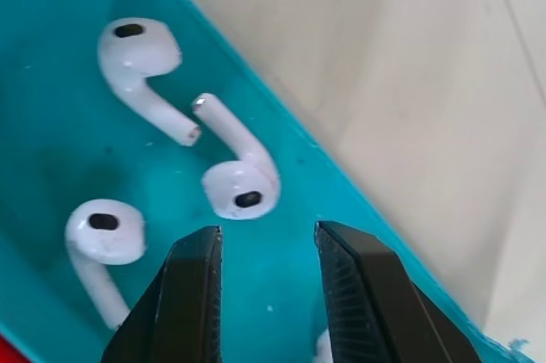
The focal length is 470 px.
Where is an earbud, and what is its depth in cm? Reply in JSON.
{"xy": [139, 49], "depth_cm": 11.0}
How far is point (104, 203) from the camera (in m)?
0.116
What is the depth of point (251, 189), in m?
0.118
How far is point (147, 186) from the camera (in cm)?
13.0
